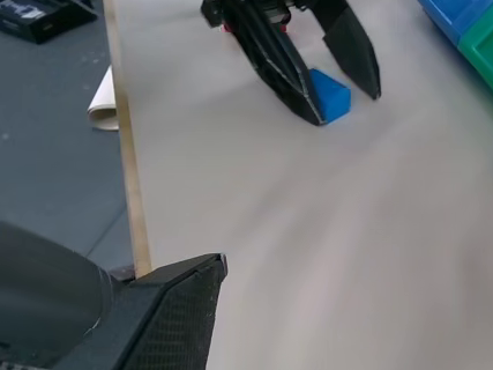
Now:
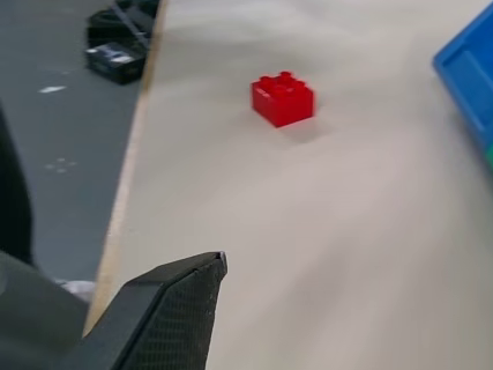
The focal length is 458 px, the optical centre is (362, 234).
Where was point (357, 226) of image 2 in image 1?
[352, 125]
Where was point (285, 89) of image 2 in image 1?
hidden
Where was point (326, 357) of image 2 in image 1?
[353, 233]
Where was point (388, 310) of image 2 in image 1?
[396, 189]
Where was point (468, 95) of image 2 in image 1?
out of view
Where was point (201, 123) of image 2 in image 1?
[178, 51]
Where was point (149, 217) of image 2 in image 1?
[159, 142]
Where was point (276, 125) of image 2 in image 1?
hidden
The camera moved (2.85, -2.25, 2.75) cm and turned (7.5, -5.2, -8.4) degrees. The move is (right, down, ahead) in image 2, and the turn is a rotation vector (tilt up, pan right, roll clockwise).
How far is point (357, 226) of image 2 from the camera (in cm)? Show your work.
In image 1: (352, 125)
Lens distortion: small
Without the rotation = (352, 125) rotated by (-7.5, 5.2, 8.4) degrees = (405, 189)
Shift in x = 405 - 357 = 48 px
Pixels from centre = 405 - 362 = 43 px
Depth = (focal length * move right - pixels from centre * move ahead) / shift = (458 * 2.85 - 43 * 2.75) / 48 = (1305.3 - 118.25) / 48 = 1187.05 / 48 = 24.7 cm
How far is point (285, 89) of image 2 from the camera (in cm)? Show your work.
In image 1: hidden, so can't triangulate
Estimated depth ≈ 30.4 cm
